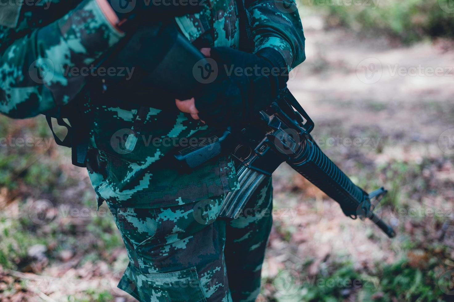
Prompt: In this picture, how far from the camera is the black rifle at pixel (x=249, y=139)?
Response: about 118.4cm

